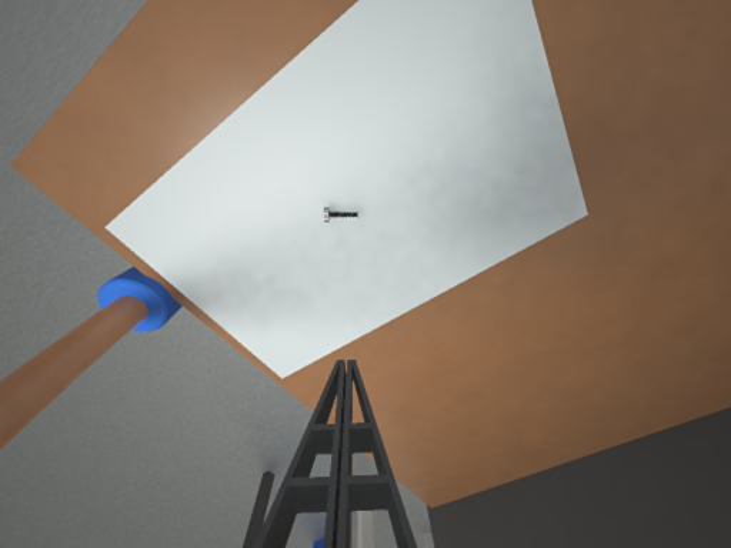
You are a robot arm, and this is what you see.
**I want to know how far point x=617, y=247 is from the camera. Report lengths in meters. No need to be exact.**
~0.37 meters

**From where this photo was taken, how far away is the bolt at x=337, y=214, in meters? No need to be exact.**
~0.33 meters

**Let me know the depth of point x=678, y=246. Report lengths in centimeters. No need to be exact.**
~37 centimeters

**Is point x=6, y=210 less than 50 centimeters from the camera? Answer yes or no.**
No

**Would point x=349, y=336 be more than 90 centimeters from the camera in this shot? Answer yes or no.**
No

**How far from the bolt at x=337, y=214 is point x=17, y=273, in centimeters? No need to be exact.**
~172 centimeters

